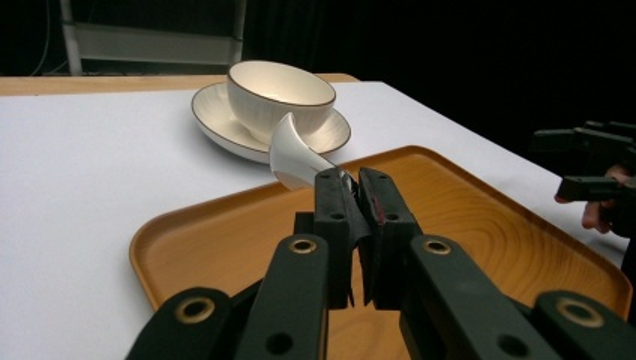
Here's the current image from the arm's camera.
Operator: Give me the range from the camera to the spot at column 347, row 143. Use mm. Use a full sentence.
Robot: The spot at column 347, row 143 appears at a camera distance of 451 mm.
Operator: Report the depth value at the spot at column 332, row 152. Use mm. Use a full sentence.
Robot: From the viewpoint of this photo, the spot at column 332, row 152 is 414 mm away.
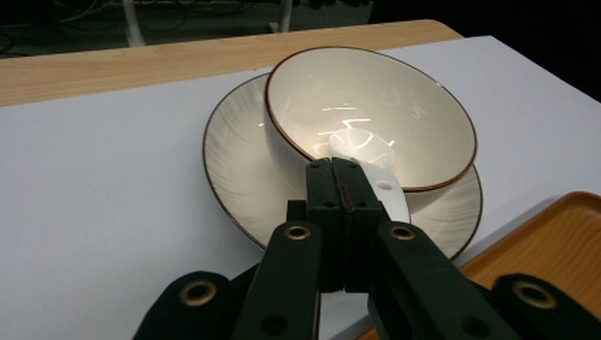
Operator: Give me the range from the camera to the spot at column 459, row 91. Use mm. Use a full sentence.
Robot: The spot at column 459, row 91 appears at a camera distance of 380 mm.
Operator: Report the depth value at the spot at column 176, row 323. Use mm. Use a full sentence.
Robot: From the viewpoint of this photo, the spot at column 176, row 323 is 51 mm away.
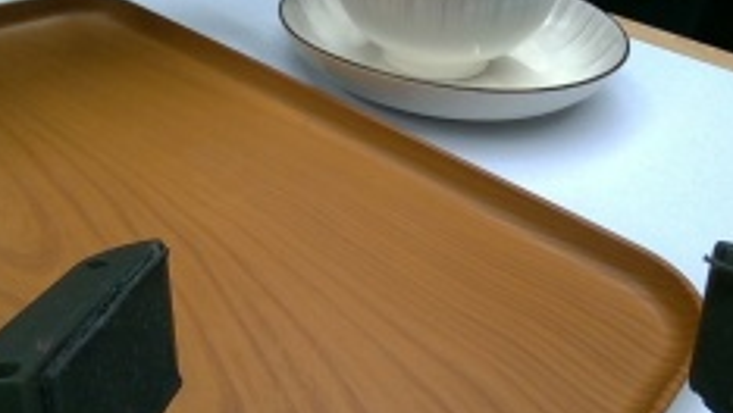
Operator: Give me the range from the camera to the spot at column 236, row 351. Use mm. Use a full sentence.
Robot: The spot at column 236, row 351 appears at a camera distance of 201 mm.
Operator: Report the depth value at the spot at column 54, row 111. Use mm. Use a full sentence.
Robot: From the viewpoint of this photo, the spot at column 54, row 111 is 300 mm away.
